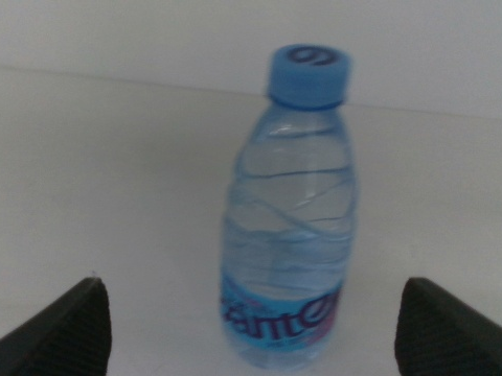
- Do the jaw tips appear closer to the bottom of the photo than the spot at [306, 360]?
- No.
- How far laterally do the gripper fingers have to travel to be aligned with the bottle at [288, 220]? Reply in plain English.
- My estimate is 1.9 cm to the right.
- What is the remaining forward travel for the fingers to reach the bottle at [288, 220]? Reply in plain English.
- Still 9.2 cm.
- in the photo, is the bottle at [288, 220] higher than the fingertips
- Yes.
